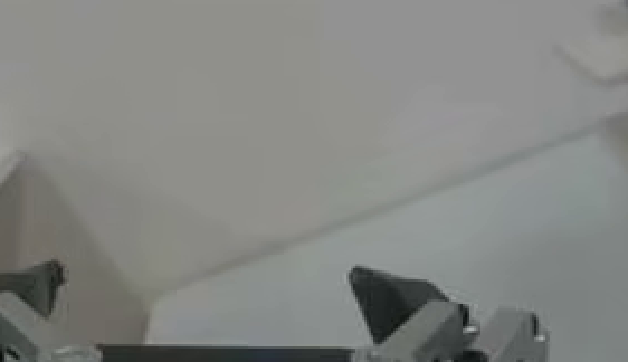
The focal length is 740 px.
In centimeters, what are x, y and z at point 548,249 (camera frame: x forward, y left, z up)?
(60.6, -17.3, -4.9)

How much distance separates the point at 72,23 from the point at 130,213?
203mm

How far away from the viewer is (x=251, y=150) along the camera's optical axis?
0.728 meters

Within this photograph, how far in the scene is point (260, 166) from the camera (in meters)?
0.734

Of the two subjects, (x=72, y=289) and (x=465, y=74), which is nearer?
(x=465, y=74)

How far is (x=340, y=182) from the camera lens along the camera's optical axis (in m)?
0.744

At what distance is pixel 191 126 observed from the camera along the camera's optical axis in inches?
28.20

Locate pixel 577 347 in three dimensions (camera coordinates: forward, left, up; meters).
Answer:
(0.508, -0.160, -0.101)

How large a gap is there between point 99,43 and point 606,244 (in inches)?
18.11

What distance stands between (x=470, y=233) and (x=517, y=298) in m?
0.107

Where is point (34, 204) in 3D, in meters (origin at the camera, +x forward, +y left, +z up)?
(0.739, 0.292, -0.026)

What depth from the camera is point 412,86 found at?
71.4 cm

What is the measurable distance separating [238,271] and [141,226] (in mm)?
108

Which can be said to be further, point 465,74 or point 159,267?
point 159,267

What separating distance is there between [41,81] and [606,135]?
497mm

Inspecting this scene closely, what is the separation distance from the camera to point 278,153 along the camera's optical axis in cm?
73.1

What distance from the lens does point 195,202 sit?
2.443ft

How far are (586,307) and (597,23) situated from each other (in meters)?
0.209

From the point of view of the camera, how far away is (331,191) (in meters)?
0.747

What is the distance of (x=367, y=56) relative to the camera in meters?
0.702
